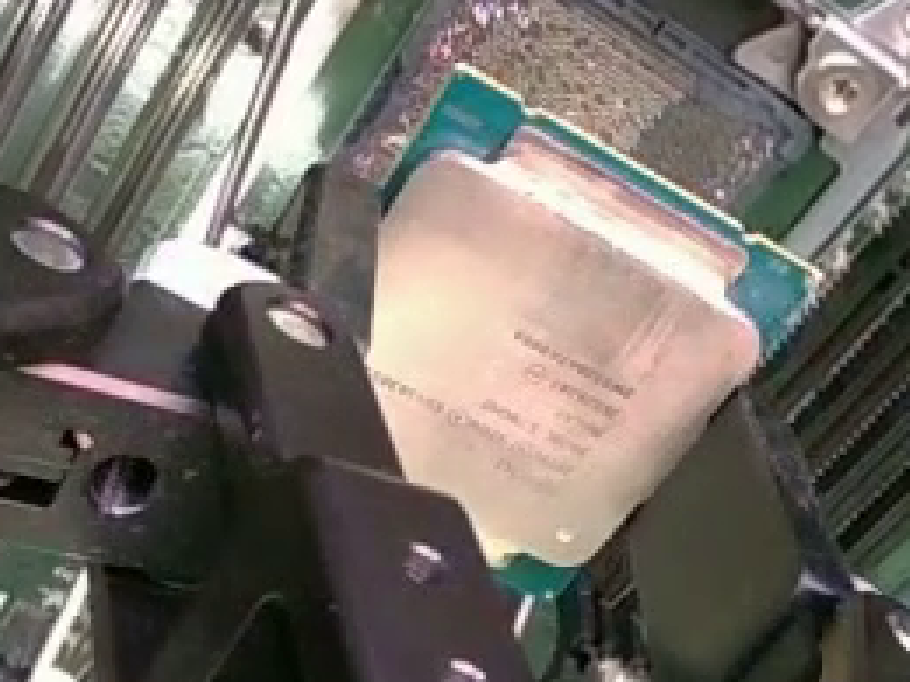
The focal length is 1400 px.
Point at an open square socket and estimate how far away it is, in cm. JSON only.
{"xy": [663, 68], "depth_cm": 17.7}
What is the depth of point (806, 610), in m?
0.13
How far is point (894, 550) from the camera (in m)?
0.22
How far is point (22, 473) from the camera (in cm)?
10.2
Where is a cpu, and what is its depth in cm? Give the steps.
Location: (554, 351)
Endpoints: (385, 184), (689, 449)
Apparent span = sqrt((689 - 385)^2 + (449 - 184)^2) = 403 px
Physical span ≈ 4.4 cm
Depth = focal length * physical span / apparent span = 1400 * 4.4 / 403 = 15.3 cm
